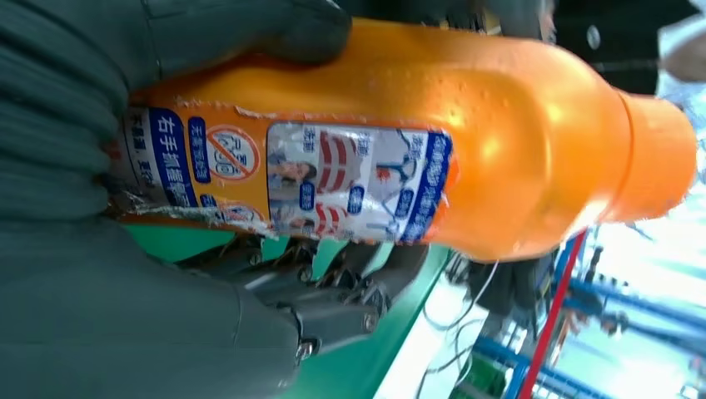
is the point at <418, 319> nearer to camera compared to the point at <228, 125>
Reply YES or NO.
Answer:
NO
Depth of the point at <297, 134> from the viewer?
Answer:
108 millimeters
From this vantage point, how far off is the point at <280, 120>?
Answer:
107 millimeters
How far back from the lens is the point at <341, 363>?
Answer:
484 millimeters
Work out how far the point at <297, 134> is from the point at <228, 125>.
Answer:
21 millimeters
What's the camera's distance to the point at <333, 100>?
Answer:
108 millimeters
